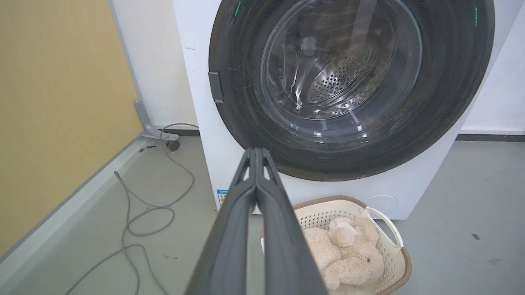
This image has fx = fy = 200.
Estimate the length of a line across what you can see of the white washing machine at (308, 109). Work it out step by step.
Physical size ~ 55.0 cm
Endpoints: (195, 109), (469, 109)
Size in the image = 469 - 195 = 274 px
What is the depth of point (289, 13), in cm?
35.0
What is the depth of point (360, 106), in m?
0.465
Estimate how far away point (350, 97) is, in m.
0.461
